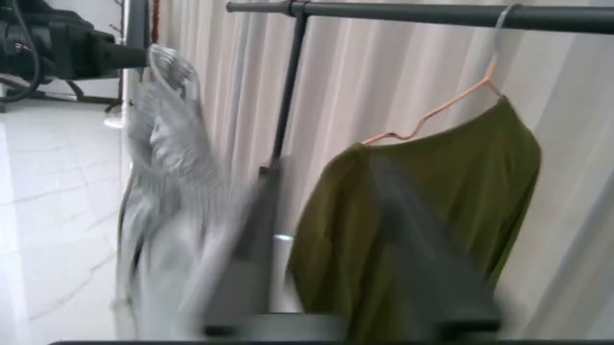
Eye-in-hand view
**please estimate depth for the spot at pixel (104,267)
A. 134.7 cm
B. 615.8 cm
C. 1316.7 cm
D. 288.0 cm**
A

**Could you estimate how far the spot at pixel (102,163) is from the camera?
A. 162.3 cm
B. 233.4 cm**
B

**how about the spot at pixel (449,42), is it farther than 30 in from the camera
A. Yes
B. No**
A

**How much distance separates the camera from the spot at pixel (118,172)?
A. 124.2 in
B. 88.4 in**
B

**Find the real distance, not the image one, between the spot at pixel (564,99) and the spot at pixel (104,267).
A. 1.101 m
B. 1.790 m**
B

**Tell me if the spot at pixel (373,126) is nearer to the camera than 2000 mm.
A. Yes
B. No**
A

